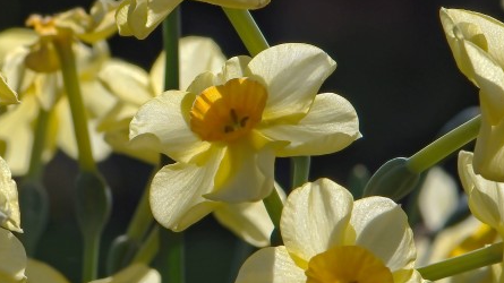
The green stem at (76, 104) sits 43.6 centimetres from the camera.
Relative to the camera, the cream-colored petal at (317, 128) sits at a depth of 36.0 centimetres.
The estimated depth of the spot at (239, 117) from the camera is 36.5 centimetres.
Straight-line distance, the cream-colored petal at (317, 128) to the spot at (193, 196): 2.7 centimetres.
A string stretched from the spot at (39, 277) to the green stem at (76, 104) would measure 4.8 centimetres.
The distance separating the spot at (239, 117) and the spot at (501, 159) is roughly 5.1 centimetres.
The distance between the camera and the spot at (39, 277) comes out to 40.9 centimetres.
